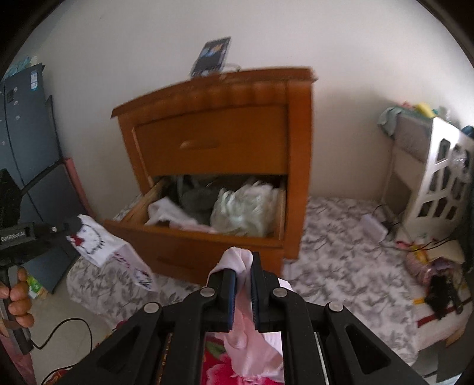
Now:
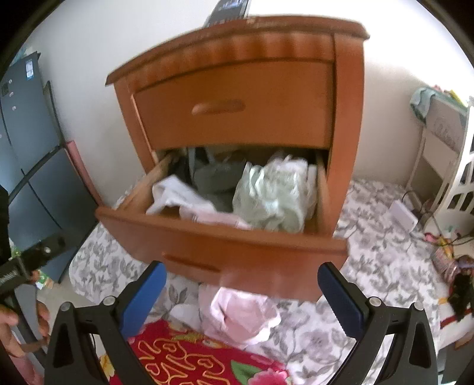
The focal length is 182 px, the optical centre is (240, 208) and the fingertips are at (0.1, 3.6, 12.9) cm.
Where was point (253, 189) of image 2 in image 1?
[225, 208]
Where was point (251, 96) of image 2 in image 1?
[224, 135]
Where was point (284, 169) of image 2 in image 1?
[250, 192]
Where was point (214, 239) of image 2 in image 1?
[191, 240]
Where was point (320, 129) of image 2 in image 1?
[278, 159]
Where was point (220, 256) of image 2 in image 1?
[194, 254]
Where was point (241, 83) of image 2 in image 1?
[217, 125]
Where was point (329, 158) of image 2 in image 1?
[288, 182]
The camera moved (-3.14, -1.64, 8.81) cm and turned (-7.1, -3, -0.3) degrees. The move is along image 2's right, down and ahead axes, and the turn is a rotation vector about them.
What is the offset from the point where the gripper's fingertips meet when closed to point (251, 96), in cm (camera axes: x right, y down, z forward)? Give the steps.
Same point in image 1: (224, 135)
Lens distortion: too large to triangulate
Depth by eye ≈ 25.0 cm
Right of the camera ≈ 1.7 cm
Down from the camera ≈ -18.0 cm
From the fingertips = (right, down, depth) − fingertips = (1.7, -18.0, 25.0) − (0.1, 3.6, 12.9) = (1.6, -21.6, 12.1) cm
Between the fingers? no
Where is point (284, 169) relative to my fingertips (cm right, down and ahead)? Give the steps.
Same point in image 1: (250, 192)
Lens distortion: small
With the camera's turn undone = (250, 192) rotated by (7.1, 3, 0.3) degrees = (260, 169)
Shift in x = 260 − 284 = -24 px
Pixels from centre = 260 − 240 = 20 px
Depth = (focal length × move right − pixels from centre × move ahead) ÷ shift = (182 × (-3.14) − 20 × 8.81) ÷ (-24) = (-571.48 − 176.2) ÷ (-24) = -747.68 ÷ (-24) = 31.2 cm
Right of the camera ≈ 7.8 cm
Down from the camera ≈ -6.9 cm
From the fingertips = (right, down, depth) − fingertips = (7.8, -6.9, 31.2) − (0.1, 3.6, 12.9) = (7.7, -10.5, 18.3) cm
Between the fingers? no
